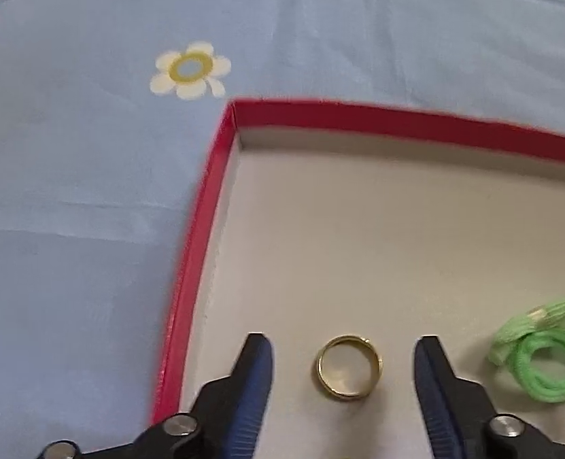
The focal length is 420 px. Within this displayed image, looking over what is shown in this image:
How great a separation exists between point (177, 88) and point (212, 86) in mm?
20

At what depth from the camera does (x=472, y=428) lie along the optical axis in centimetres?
7.4

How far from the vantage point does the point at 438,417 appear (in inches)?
3.46

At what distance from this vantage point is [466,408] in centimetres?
8.1

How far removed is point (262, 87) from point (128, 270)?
0.114 m

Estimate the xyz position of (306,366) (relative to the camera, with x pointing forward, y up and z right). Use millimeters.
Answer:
(145, -49, 8)

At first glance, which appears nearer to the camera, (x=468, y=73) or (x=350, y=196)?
(x=350, y=196)

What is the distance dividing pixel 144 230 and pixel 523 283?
0.537ft

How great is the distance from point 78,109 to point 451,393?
22.9 centimetres

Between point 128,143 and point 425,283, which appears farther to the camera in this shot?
point 128,143

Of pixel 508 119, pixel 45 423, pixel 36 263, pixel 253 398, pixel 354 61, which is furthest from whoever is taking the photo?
pixel 354 61

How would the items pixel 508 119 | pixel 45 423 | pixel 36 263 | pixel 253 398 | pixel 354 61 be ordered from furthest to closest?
pixel 354 61 > pixel 508 119 > pixel 36 263 > pixel 45 423 > pixel 253 398

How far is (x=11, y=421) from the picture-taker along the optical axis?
13.7cm

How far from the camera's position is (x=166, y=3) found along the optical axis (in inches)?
10.11

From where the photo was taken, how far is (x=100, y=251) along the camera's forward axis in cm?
17.2

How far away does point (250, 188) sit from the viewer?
0.183m

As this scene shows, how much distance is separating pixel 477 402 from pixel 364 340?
0.066 m

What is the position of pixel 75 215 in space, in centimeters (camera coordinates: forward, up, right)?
(18.2, 0.7, -9.9)

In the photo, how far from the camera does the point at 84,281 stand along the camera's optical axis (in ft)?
0.544

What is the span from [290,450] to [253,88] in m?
0.171

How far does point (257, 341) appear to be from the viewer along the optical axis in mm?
118

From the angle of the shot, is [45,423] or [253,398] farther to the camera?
[45,423]

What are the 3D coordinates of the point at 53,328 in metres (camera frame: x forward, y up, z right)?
(0.156, -0.040, -0.099)
